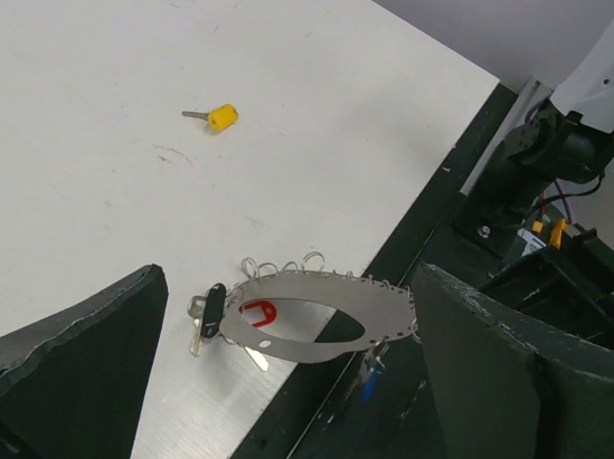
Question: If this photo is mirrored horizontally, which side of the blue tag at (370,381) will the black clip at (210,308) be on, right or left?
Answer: Right.

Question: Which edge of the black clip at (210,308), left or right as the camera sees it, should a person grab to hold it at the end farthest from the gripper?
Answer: Left.

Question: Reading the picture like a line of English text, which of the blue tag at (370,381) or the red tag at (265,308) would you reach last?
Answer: The blue tag.

